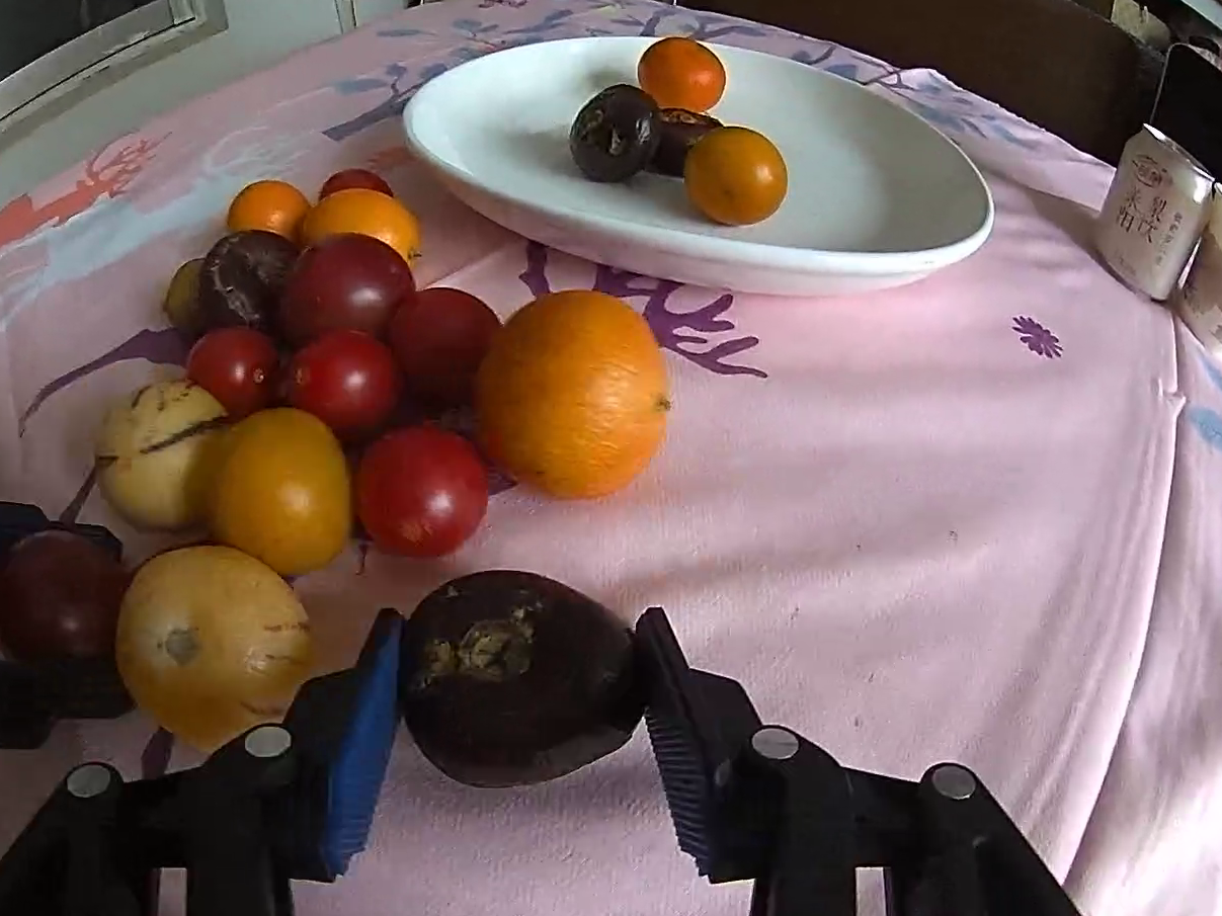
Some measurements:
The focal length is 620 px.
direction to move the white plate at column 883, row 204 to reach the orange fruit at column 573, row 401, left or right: left
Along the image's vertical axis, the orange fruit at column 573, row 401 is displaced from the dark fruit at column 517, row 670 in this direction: up.
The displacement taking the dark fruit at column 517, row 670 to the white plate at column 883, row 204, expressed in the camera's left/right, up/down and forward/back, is 158 millimetres to the right, 149 millimetres up and 123 millimetres forward.
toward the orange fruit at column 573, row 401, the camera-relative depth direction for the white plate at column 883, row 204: closer
